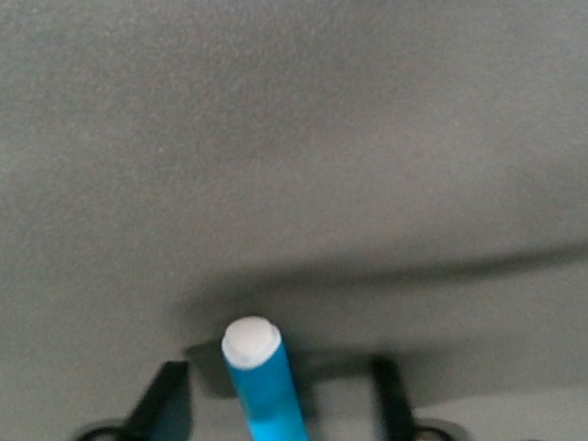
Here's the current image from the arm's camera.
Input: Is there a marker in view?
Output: yes
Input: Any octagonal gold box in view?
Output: no
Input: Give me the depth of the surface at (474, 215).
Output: roughly 4.8in
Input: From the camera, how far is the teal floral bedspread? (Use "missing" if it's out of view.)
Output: missing
